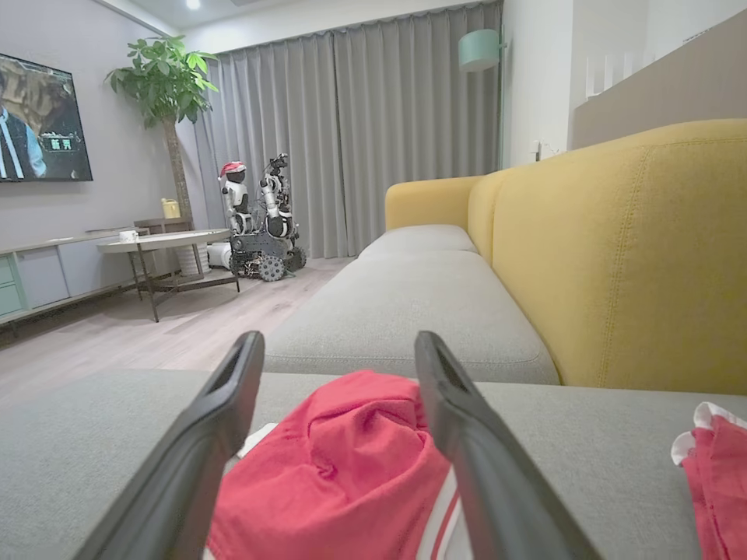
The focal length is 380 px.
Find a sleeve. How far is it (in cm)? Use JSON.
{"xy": [34, 150], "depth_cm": 224.8}
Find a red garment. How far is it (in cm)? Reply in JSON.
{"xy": [328, 492], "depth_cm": 24.6}
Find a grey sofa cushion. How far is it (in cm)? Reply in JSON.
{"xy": [398, 296], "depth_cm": 90.1}
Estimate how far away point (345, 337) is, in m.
0.730
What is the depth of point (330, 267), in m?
3.407
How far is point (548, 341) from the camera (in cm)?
71.9
